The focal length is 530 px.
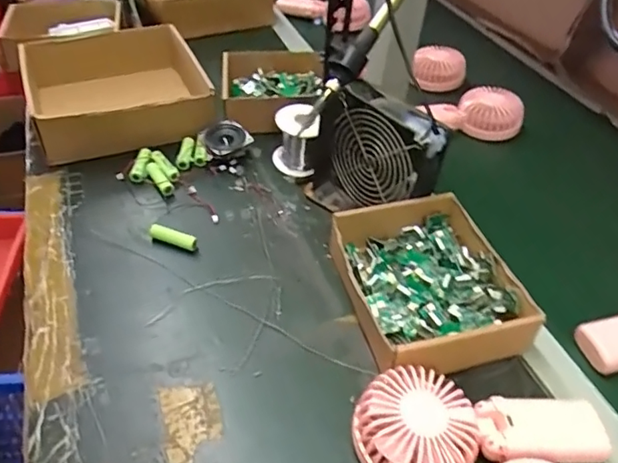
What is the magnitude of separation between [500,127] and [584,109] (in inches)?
7.31

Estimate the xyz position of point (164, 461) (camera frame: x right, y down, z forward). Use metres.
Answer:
(-0.106, 0.168, 0.399)

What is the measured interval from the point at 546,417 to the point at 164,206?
1.361 ft

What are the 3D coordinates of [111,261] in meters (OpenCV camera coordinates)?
(-0.196, 0.029, 0.531)

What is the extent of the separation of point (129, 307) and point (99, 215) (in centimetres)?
13.4

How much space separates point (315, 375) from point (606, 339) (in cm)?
26.2

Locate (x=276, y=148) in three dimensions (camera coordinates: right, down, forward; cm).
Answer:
(-4.0, -10.4, 66.6)

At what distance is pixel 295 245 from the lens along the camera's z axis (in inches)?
22.02

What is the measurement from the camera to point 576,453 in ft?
1.300

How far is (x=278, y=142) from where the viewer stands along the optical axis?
682 mm

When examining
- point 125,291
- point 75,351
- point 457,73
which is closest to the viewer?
point 75,351

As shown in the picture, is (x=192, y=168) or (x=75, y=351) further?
(x=192, y=168)

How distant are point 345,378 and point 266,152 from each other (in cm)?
31.7

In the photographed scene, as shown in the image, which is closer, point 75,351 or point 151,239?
point 75,351

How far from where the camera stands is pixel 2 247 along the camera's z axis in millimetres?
1083

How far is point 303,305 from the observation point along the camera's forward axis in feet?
1.643

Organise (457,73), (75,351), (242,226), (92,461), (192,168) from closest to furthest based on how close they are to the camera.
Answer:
1. (92,461)
2. (75,351)
3. (242,226)
4. (192,168)
5. (457,73)

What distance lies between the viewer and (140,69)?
799mm

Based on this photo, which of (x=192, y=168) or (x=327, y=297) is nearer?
(x=327, y=297)

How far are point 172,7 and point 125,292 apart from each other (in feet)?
1.917

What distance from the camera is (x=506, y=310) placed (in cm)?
47.7

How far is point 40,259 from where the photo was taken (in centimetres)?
51.9

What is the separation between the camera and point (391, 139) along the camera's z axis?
52.3 cm
